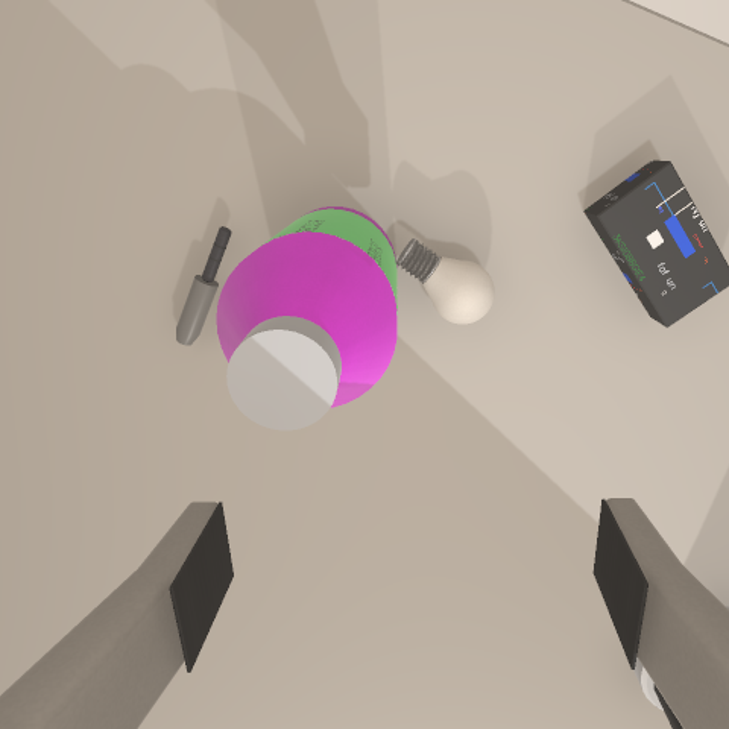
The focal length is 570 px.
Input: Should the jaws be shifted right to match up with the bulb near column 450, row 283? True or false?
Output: True
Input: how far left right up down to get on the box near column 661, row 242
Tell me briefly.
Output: Translate 0.122m right and 0.045m up.
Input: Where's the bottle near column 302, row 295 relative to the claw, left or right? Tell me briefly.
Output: Left, no doubt.
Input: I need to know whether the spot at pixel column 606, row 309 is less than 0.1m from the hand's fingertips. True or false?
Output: False
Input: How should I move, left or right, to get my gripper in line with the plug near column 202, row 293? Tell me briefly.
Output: Easy: left.
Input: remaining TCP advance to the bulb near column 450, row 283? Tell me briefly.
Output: That'd be 0.163m.
